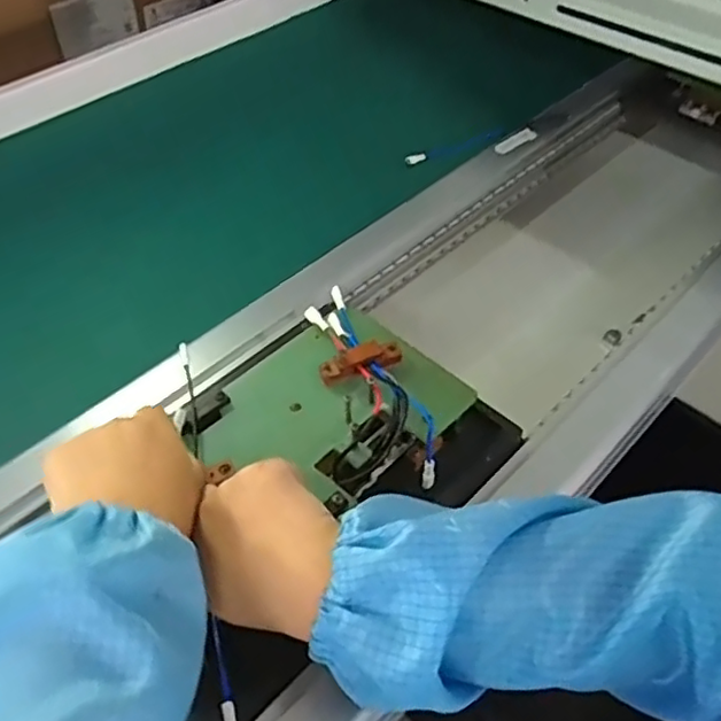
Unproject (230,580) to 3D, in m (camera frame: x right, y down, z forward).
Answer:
(-0.066, 0.111, 0.356)

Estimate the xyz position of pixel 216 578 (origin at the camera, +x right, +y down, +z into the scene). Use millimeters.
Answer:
(-74, 111, 362)

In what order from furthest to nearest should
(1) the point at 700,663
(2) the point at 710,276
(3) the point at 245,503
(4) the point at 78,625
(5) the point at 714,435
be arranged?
(5) the point at 714,435 → (2) the point at 710,276 → (3) the point at 245,503 → (1) the point at 700,663 → (4) the point at 78,625

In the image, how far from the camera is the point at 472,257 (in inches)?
31.17

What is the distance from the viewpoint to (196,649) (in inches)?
12.02

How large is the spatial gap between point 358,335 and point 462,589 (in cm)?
26.1

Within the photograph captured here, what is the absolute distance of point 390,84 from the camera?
74.7 centimetres

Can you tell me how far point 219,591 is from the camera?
35.9 centimetres

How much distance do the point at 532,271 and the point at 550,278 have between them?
2.2 centimetres

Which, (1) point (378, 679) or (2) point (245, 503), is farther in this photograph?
(2) point (245, 503)

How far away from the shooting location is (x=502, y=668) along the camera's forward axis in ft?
1.07

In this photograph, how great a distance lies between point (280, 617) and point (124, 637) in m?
0.08

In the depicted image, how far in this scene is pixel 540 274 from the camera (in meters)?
0.76

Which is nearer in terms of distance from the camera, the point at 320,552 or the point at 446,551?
the point at 446,551

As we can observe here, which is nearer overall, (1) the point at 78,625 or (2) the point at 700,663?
(1) the point at 78,625

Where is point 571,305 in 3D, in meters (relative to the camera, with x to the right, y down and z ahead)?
(0.222, -0.057, 0.744)

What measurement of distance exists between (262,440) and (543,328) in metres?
0.37

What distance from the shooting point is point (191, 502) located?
385 millimetres

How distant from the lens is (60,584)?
28.2 centimetres

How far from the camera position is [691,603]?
0.998 feet

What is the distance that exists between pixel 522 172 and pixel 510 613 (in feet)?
1.77

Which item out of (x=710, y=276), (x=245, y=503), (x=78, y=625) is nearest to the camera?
(x=78, y=625)

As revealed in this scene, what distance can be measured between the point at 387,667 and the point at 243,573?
0.302 ft
